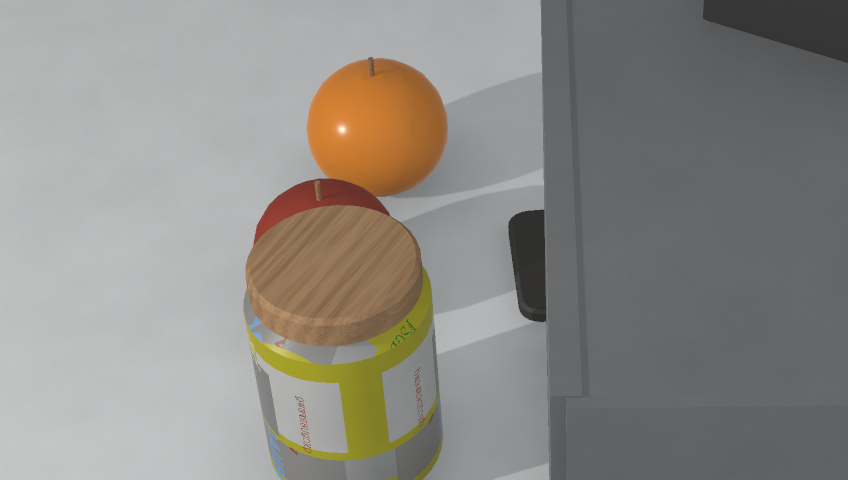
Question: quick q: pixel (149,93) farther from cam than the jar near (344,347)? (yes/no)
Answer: Yes

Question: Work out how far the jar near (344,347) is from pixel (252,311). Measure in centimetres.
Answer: 4.4 centimetres

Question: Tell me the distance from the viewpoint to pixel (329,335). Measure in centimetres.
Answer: 65.3 centimetres

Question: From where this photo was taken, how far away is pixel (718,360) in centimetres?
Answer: 40.1 centimetres

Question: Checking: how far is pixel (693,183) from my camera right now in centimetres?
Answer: 44.8 centimetres

